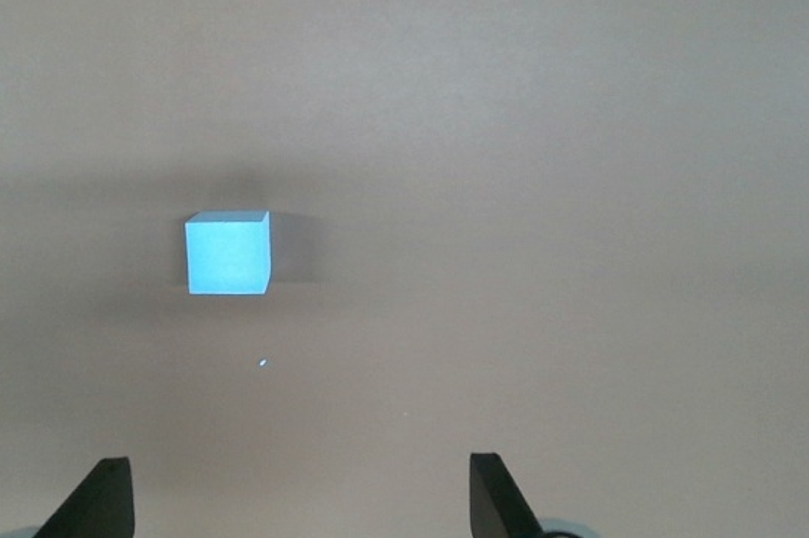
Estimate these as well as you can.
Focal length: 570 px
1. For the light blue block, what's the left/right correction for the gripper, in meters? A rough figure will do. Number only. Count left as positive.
+0.07
